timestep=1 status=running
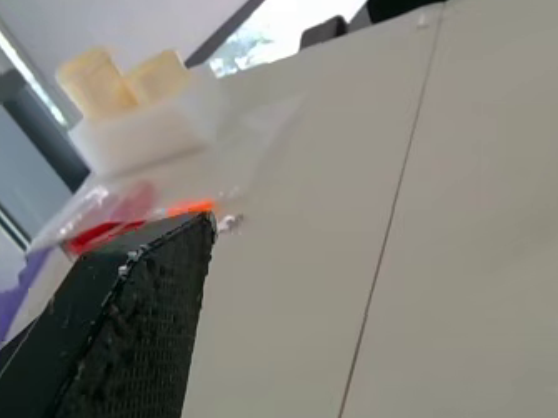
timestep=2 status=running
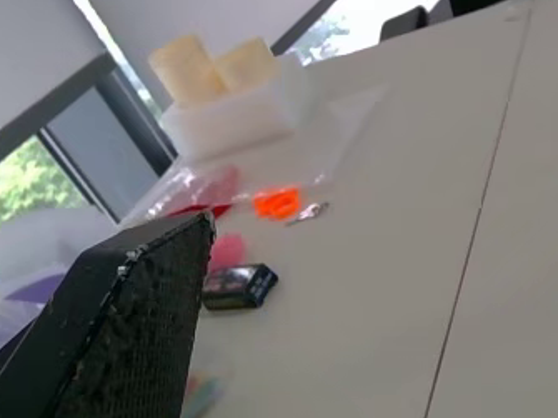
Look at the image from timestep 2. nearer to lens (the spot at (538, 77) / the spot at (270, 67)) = spot at (538, 77)
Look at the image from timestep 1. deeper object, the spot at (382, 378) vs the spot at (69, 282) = spot at (382, 378)
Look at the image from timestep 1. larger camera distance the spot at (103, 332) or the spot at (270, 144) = spot at (270, 144)
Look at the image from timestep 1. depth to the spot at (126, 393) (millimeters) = 72
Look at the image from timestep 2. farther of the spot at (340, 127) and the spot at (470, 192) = spot at (340, 127)
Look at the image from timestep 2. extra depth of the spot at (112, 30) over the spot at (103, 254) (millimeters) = 850
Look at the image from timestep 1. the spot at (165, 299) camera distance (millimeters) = 83
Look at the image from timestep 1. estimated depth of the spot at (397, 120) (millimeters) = 482
